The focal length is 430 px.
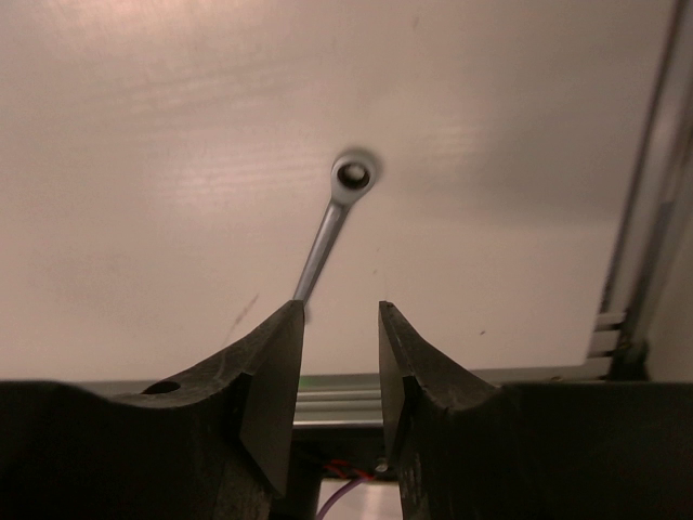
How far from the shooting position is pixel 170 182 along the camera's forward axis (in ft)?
0.751

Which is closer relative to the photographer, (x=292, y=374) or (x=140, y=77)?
(x=292, y=374)

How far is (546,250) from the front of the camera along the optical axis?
23.8 centimetres

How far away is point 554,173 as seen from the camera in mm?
209

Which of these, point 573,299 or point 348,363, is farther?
point 348,363

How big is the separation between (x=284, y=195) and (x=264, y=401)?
0.482 ft

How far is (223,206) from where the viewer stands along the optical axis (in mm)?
236

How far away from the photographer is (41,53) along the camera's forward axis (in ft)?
0.626

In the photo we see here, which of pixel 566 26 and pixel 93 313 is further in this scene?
pixel 93 313

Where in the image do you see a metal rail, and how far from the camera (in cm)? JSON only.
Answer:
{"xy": [649, 207], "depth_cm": 22.0}

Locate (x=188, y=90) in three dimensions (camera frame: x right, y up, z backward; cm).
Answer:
(-7.8, 7.7, -19.6)

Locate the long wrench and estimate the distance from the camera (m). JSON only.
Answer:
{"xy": [327, 228], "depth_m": 0.237}

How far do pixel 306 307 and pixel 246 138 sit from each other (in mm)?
119

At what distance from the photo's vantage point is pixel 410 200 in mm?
225

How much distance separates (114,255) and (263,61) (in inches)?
6.39

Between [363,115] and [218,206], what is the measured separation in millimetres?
97

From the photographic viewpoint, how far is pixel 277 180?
22.3cm

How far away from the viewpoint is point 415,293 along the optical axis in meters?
0.267

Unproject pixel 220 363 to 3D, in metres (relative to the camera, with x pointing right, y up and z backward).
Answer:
(-0.028, -0.022, -0.088)
